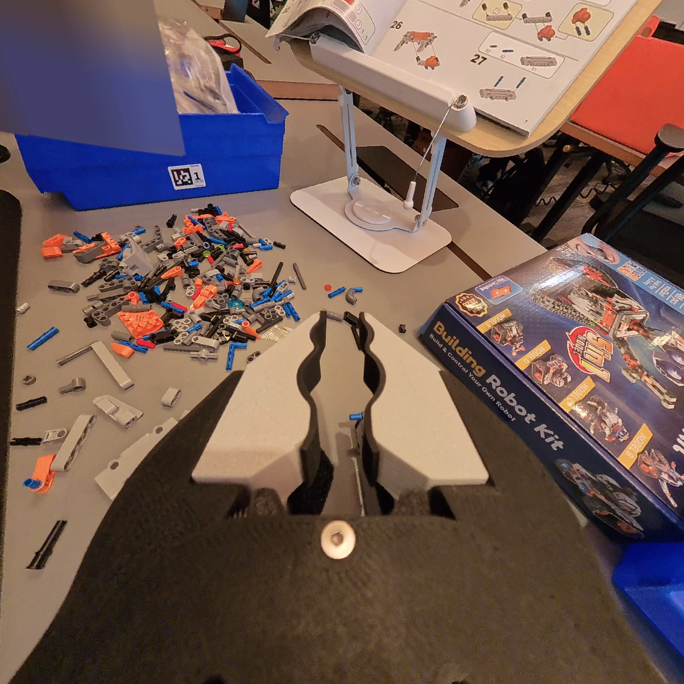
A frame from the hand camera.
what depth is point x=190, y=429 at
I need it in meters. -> 0.073 m
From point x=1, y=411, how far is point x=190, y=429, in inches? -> 9.6 in
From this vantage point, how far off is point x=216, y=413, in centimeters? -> 7.8 cm
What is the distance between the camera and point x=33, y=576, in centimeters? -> 16.3 cm
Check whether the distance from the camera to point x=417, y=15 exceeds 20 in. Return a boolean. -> false
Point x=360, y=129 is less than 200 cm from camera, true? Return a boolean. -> true
